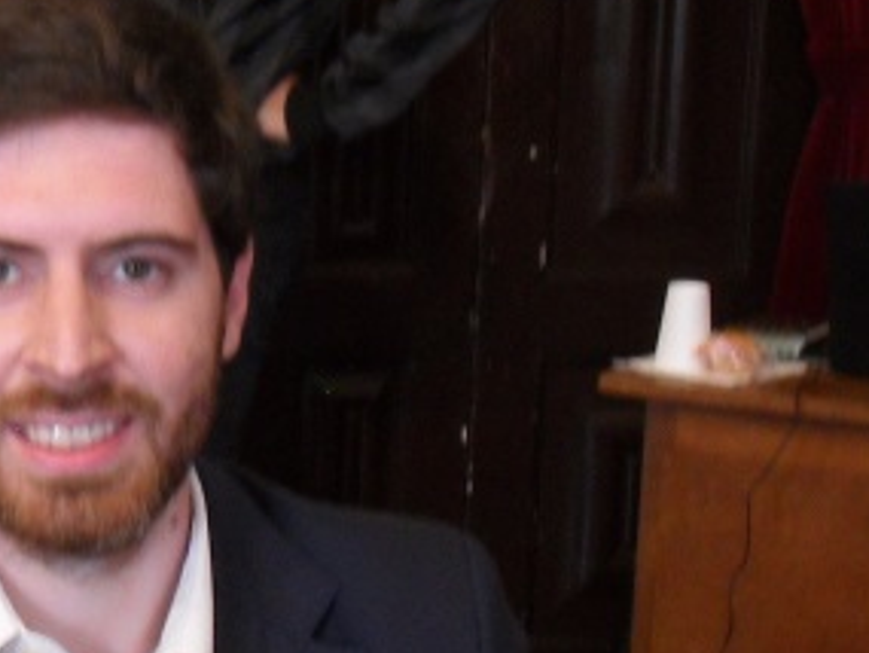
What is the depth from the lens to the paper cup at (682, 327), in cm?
398.1
